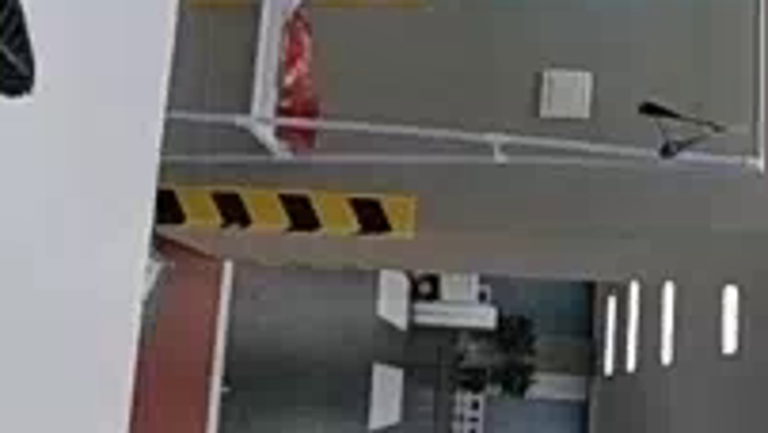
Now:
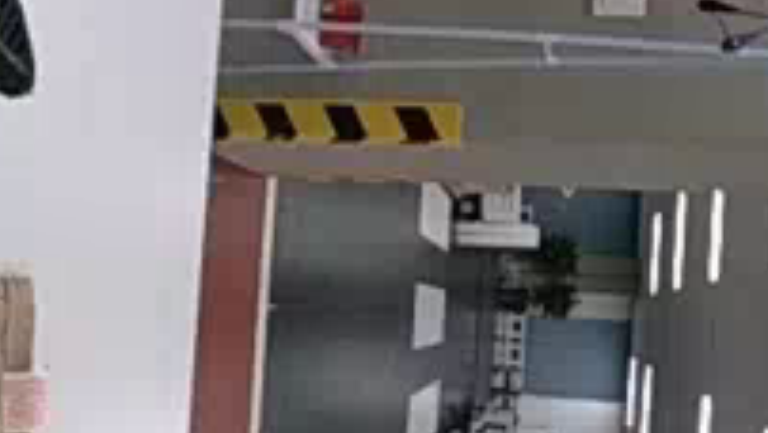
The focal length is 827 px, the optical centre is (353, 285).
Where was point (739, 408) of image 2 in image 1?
out of view
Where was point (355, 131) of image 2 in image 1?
[309, 220]
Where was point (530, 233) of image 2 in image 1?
[488, 313]
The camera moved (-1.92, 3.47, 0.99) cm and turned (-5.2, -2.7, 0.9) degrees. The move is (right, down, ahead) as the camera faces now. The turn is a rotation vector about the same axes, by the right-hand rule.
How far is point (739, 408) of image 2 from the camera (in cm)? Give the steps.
Same point in image 1: out of view, so can't triangulate
Depth ≈ 688.6 cm
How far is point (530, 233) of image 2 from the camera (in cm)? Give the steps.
Same point in image 1: (488, 313)
Lens distortion: small
Corrected for the turn = (488, 313) rotated by (5.2, 2.7, -0.9) degrees = (528, 235)
Shift in x = 528 − 530 = -2 px, too small to triangulate
Depth ≈ 902.1 cm
